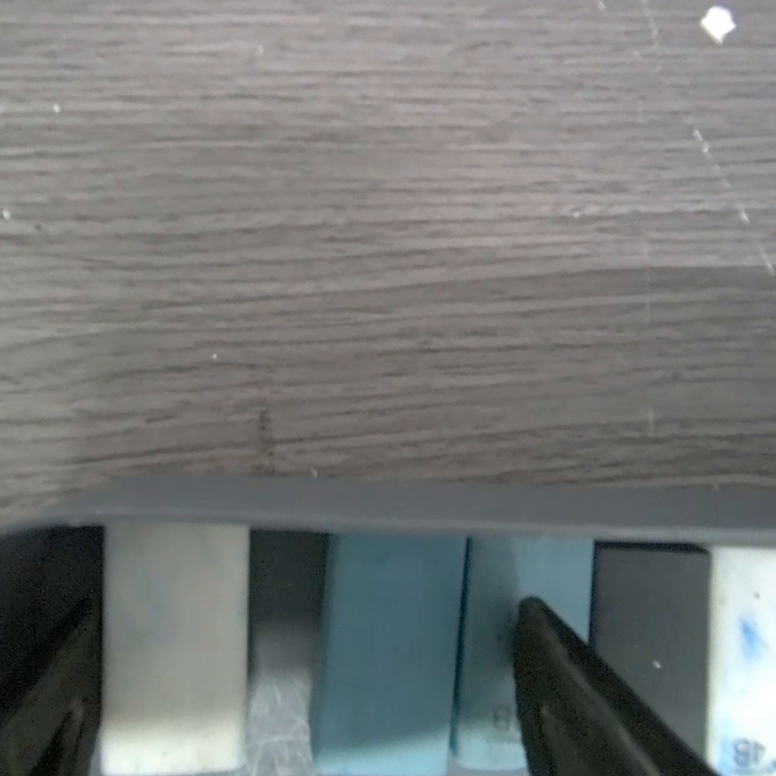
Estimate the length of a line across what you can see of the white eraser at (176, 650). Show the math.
True size ≈ 2.3 cm
Edge pixels: (104, 648), (248, 652)
Size in pixels = √((248 − 104)² + (652 − 648)²) = 144 px
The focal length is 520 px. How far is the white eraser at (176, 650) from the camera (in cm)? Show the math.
Distance from the camera = focal length × true size / size in pixels = 520 × 2.3 / 144 = 8.3 cm
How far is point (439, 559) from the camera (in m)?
0.09
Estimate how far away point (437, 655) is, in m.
0.09
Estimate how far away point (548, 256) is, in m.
0.11
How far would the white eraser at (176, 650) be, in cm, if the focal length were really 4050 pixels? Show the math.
Distance from the camera = focal length × true size / size in pixels = 4050 × 2.3 / 144 = 64.7 cm
